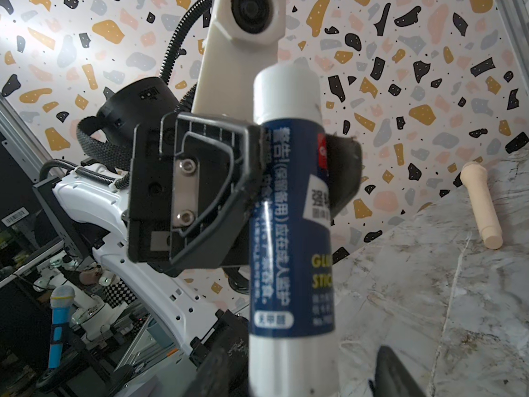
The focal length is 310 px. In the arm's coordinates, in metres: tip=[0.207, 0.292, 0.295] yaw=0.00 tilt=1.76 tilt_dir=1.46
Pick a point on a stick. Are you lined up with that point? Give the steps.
Stick: at (292, 248)
Going straight down, the gripper lands at: (297, 363)
Error right in the picture: about 0.017 m
Error up in the picture: about -0.001 m
Picture right, in the arm's axes = (cos(yaw), sin(yaw)) = (cos(0.00), sin(0.00)) = (1.000, 0.000)
Picture up, in the arm's axes = (-sin(yaw), cos(yaw)) = (0.000, 1.000)
Move = error right * picture right + error up * picture up = 0.017 * (1.000, 0.000) + (-0.001) * (0.000, 1.000) = (0.017, -0.001) m
New position = tip + move = (0.207, 0.292) + (0.017, -0.001) = (0.224, 0.291) m
Length of the move = sqrt(0.017^2 + (-0.001)^2) = 0.017 m
Lined up (within 0.02 m)? 0.017 < 0.02, so yes
